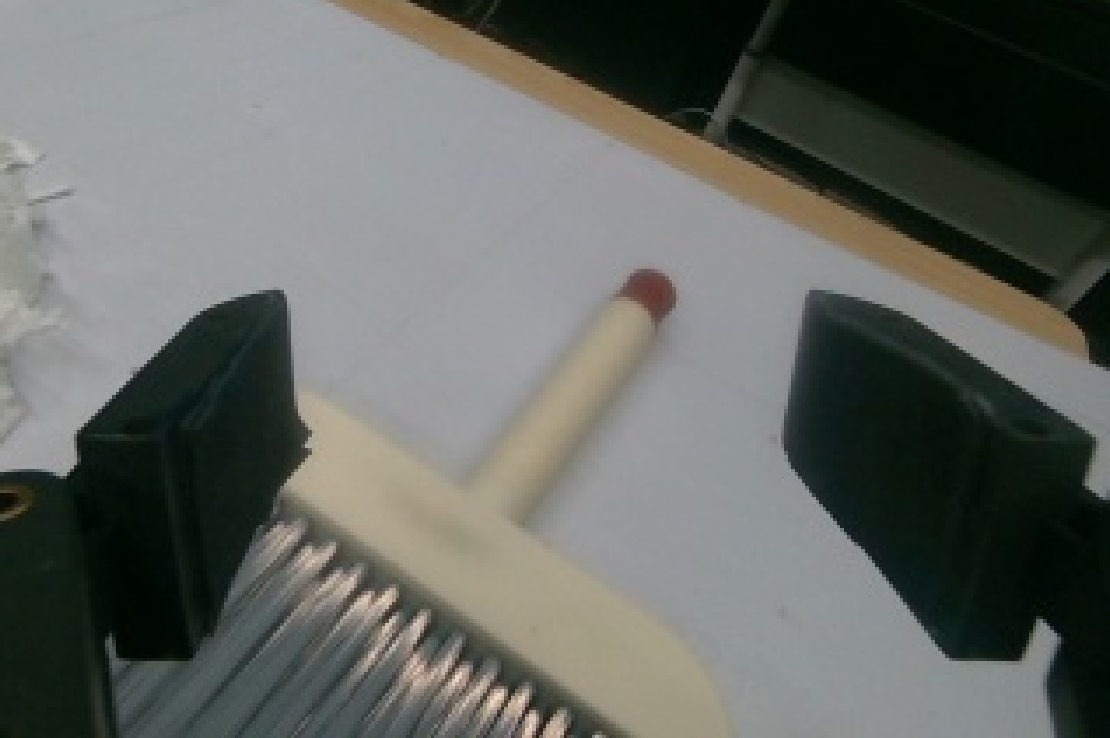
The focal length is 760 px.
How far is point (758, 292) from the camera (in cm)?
35.1
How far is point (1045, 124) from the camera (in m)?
1.35
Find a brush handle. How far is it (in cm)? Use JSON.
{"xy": [516, 473], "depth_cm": 23.6}
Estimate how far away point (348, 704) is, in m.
0.16
